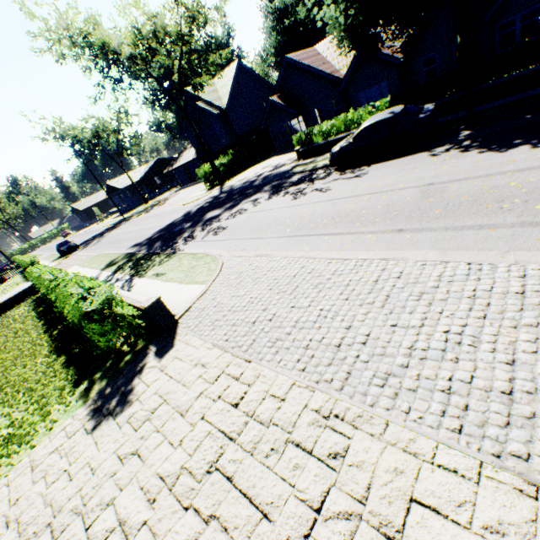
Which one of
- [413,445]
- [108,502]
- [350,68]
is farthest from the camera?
[350,68]

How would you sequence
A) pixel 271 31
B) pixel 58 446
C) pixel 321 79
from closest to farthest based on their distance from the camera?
pixel 58 446 < pixel 321 79 < pixel 271 31

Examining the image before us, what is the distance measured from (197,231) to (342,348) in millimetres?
12913

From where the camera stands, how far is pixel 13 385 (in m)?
8.48

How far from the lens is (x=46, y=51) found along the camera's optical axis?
23906mm

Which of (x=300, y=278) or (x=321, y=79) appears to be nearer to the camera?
(x=300, y=278)

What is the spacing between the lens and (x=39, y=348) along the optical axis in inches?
405

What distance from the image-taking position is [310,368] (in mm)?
4367

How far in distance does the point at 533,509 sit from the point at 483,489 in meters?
0.33

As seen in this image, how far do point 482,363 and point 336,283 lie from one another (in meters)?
2.91

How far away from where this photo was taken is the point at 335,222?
8.63 metres

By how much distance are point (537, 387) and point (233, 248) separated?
9103mm

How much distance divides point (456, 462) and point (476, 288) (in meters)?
2.63

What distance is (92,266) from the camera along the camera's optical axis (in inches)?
789

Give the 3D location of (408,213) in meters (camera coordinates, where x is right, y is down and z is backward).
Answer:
(3.68, -1.49, -7.16)

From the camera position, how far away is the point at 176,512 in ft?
11.2

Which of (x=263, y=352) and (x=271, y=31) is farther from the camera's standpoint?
(x=271, y=31)

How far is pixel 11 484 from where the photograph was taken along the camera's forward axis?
5016 millimetres

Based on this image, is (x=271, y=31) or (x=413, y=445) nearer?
(x=413, y=445)

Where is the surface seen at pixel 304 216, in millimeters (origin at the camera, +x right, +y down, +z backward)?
(1303, -2043, -10297)

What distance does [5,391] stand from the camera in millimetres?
8352

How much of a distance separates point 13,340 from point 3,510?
11.0 meters

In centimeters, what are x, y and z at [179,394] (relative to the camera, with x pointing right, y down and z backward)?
(-173, 237, -514)
